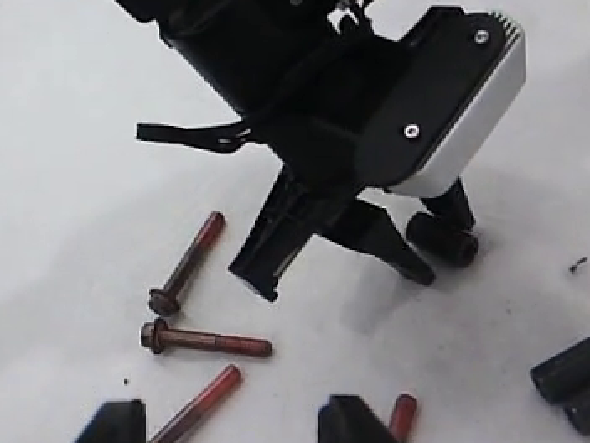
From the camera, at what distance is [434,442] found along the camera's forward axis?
384 mm

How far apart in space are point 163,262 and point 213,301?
4.8 centimetres

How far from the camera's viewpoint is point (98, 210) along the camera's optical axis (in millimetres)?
540

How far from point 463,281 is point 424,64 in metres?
0.159

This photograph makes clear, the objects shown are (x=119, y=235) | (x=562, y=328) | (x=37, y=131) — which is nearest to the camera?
(x=562, y=328)

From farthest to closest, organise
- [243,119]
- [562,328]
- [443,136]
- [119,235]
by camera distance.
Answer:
[119,235], [562,328], [243,119], [443,136]

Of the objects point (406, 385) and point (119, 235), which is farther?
point (119, 235)

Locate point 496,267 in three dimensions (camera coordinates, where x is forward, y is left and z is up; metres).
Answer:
(0.426, -0.101, -0.023)

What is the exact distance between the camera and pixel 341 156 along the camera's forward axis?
336mm

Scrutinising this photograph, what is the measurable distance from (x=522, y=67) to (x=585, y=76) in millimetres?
202

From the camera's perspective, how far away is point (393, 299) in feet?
1.421

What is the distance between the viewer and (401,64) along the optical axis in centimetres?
32.0

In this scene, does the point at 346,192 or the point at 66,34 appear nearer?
the point at 346,192

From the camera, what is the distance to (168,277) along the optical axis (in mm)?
487

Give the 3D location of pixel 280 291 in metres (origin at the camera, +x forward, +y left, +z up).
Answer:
(0.457, 0.008, -0.039)

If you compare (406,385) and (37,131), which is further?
(37,131)

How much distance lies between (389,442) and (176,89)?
511mm

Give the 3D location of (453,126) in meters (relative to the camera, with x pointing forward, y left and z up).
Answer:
(0.286, -0.053, 0.032)

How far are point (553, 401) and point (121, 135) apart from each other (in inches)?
13.44

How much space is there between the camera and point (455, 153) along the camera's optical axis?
0.291 m

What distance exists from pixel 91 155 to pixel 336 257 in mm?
214

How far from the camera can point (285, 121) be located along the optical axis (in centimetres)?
33.0

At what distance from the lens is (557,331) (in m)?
0.398
